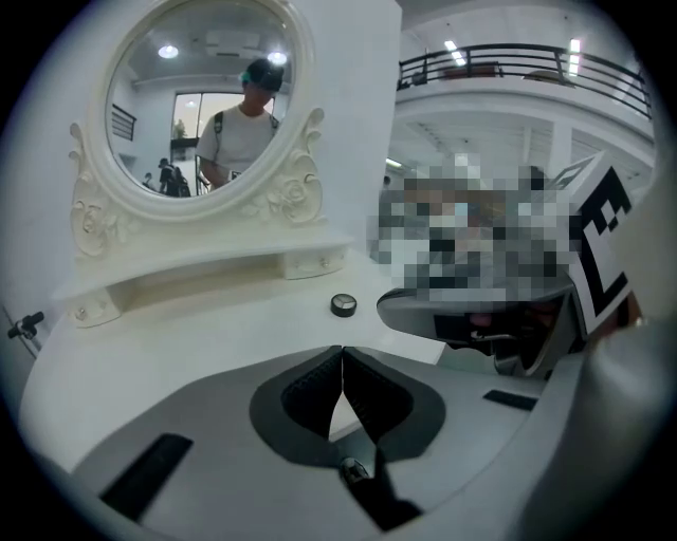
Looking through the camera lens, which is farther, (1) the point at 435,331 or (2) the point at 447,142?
(2) the point at 447,142

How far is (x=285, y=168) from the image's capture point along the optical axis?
33.3 cm

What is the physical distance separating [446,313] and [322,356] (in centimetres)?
8.3

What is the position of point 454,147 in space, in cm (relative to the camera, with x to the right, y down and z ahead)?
(236.6, -250.8, 240.0)

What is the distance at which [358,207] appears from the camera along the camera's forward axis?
0.55m

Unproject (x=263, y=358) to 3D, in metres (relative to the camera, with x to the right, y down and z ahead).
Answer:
(-0.103, 0.124, 0.188)

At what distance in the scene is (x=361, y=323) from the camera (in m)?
0.27

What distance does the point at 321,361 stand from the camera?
0.08 m

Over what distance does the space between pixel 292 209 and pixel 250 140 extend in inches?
7.89

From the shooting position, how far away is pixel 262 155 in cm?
29.1

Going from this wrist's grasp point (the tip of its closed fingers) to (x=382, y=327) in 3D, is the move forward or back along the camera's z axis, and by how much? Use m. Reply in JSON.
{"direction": "forward", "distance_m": 0.155}

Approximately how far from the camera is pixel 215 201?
275 mm

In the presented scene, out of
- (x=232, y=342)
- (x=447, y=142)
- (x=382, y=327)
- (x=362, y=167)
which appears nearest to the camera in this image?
(x=232, y=342)

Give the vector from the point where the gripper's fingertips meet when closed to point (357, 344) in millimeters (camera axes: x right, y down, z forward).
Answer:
(18, 63, 116)

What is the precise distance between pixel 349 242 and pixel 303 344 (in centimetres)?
26.1

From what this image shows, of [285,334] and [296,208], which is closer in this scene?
[285,334]

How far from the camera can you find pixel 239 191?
29.6cm

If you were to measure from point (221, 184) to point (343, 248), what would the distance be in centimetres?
32.6

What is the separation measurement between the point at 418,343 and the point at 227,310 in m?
0.34

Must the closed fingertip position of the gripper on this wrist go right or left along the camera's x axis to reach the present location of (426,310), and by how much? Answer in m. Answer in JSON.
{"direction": "right", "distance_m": 0.051}

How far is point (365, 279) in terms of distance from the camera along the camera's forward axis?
40.6 centimetres

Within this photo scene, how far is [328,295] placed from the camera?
33.2 centimetres

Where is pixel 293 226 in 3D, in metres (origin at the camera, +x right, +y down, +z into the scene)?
(-0.126, -0.113, 0.416)

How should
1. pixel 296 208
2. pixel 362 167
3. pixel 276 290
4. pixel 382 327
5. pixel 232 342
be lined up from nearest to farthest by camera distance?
pixel 232 342
pixel 382 327
pixel 276 290
pixel 296 208
pixel 362 167

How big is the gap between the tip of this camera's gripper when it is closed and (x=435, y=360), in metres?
0.19

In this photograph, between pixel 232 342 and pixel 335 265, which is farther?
pixel 335 265

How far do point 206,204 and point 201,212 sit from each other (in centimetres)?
2.1
